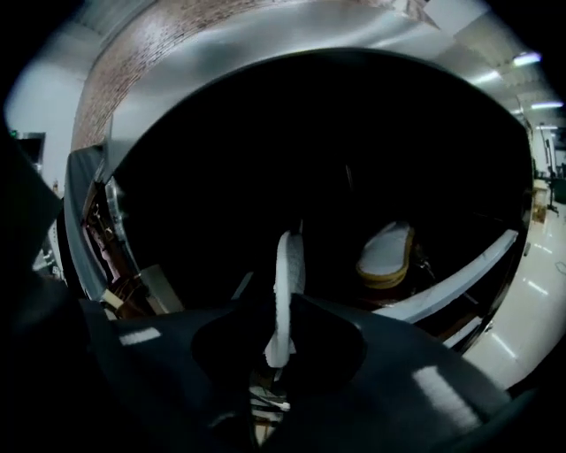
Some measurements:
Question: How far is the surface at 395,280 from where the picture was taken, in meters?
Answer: Its depth is about 0.15 m.

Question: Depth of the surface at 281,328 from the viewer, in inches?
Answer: Looks like 4 in.

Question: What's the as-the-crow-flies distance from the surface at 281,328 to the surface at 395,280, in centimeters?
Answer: Just about 18 cm.

